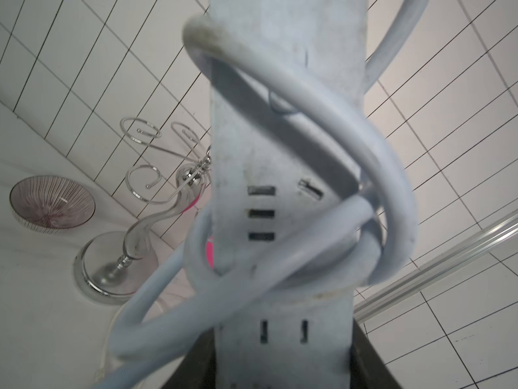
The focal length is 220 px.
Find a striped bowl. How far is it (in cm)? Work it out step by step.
Position in the image: (52, 204)
Edges: (49, 175), (55, 232)
Apparent size = √((55 - 49)² + (232 - 175)²) = 57 px
Real size ≈ 10.2 cm
Distance from the camera = focal length · real size / apparent size = 220 · 10.2 / 57 = 39.4 cm
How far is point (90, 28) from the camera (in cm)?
42.6
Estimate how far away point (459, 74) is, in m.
0.392
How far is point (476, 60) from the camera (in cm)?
38.2
